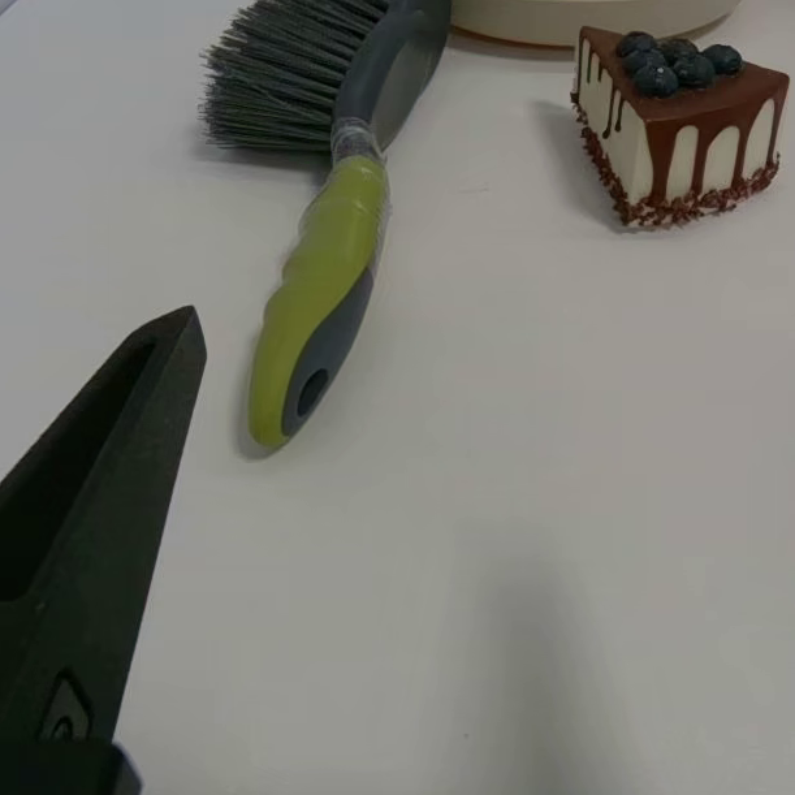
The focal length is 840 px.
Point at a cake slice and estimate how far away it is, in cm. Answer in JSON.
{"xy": [678, 122], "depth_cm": 28.6}
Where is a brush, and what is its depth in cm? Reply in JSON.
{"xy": [325, 55], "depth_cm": 34.5}
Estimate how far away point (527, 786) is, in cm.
16.9
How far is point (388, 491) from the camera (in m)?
0.226
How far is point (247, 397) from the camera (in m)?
0.254
